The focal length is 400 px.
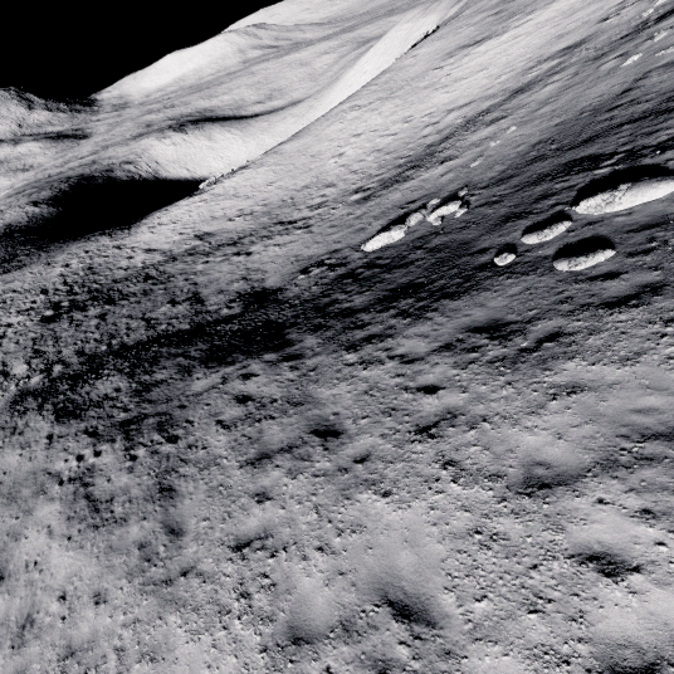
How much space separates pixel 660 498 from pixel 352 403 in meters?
5.62

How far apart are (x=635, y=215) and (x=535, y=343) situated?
15.3 feet

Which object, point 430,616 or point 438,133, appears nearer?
point 430,616

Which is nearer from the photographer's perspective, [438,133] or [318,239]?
[318,239]

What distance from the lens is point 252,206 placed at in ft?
125

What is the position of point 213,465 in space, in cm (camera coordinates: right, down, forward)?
(-319, 332, 997)

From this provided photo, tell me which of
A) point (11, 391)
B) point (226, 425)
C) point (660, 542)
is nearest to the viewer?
point (660, 542)

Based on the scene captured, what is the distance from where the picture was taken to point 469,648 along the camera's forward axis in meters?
4.61

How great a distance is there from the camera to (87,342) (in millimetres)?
24823

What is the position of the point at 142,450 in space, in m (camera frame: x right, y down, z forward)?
(-6.22, 3.64, 12.34)

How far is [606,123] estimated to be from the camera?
15267mm

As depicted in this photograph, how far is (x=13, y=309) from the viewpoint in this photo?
35659 mm

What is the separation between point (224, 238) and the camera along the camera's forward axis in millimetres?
34427

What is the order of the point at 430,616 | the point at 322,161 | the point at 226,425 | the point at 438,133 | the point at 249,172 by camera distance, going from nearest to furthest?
the point at 430,616, the point at 226,425, the point at 438,133, the point at 322,161, the point at 249,172

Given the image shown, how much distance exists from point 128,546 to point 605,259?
40.8ft

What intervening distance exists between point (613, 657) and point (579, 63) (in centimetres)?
2778

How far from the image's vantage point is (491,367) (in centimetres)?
791

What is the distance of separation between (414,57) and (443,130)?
78.4ft

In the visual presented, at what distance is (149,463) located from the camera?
11.6 meters

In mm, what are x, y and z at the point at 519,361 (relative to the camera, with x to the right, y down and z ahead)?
(3389, 479, 7661)

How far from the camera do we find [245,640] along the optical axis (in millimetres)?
5942

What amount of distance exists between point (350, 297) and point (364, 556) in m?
9.65

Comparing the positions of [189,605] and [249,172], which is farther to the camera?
[249,172]
